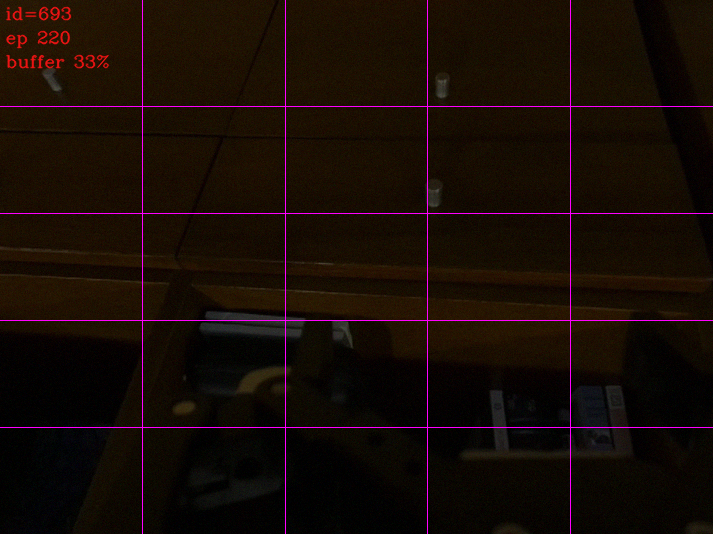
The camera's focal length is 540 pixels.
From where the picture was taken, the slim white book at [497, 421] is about 457mm away.
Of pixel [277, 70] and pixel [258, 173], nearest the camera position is pixel [258, 173].
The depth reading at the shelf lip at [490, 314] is 369mm.
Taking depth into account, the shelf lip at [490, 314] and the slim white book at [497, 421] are 135mm apart.
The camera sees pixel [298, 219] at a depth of 390mm.
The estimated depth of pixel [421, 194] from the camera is 392mm.
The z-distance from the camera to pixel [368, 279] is 375mm.
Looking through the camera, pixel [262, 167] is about 425mm away.
